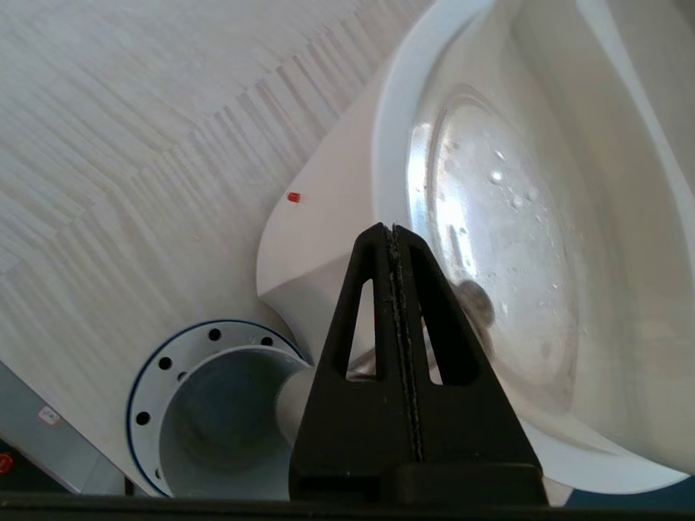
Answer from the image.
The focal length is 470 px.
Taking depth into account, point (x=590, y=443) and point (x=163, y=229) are twenty-eight centimetres apart.
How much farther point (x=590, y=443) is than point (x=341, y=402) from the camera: seven centimetres.
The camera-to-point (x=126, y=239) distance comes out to thirty-two centimetres.
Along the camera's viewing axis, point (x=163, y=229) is thirty-three centimetres out.
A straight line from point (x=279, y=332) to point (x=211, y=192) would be eleven centimetres long.
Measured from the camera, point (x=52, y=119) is thirty-one centimetres away.
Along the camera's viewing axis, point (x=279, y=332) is thirty-three centimetres out.
